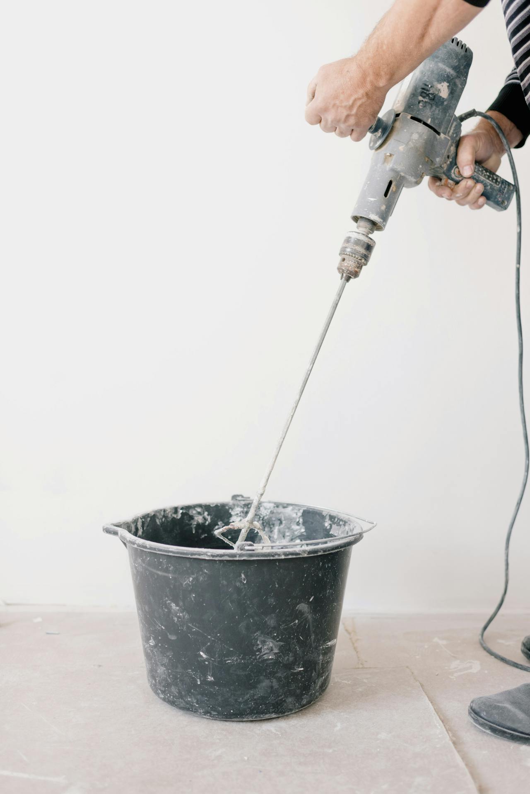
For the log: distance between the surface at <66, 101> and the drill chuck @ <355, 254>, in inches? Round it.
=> about 28 in
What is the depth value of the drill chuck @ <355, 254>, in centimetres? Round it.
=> about 126 cm
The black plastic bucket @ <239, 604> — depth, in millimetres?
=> about 1157 mm
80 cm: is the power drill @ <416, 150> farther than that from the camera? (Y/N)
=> Y
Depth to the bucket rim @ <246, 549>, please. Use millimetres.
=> about 1174 mm
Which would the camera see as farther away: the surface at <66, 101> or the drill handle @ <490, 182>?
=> the surface at <66, 101>
